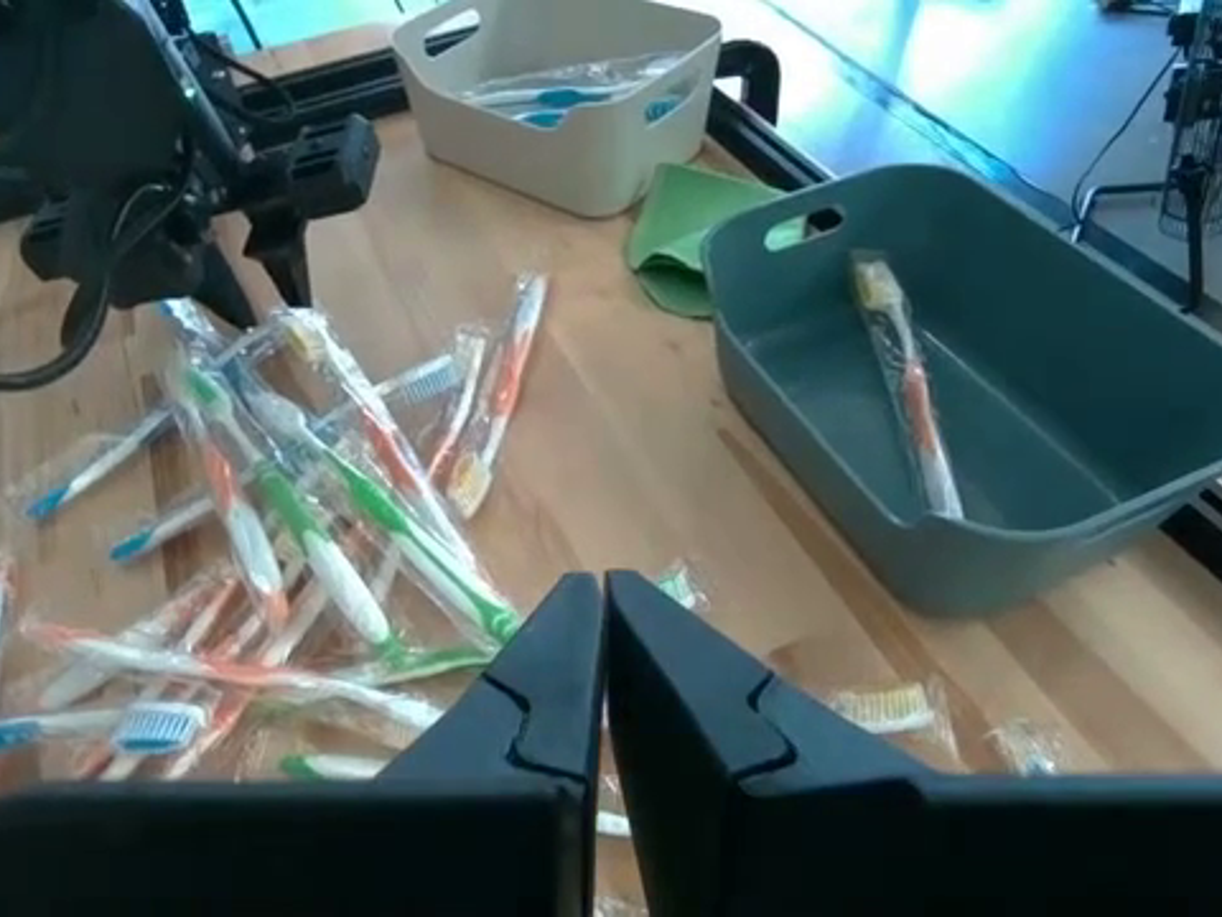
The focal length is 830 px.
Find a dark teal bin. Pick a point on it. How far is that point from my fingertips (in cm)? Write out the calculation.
Where the fingertips would meet: at (613, 597), depth ≈ 10.9 cm
Dark teal bin: at (1103, 408), depth ≈ 35.2 cm
Ahead = object depth − fingertip depth = 35.2 − 10.9 = 24.3 cm
Right of the fingertips ≈ 23.5 cm
Down from the fingertips ≈ -3.9 cm
Straight-line distance = √(ahead² + right² + down²) = √(24.3² + 23.5² + (-3.9)²) = 34.0 cm
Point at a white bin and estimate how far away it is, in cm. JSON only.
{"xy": [581, 164], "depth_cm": 49.8}
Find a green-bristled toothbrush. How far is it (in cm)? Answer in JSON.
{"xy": [327, 561], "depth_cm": 33.8}
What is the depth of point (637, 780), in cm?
8.5
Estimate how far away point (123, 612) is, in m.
0.36
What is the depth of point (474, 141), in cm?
54.6
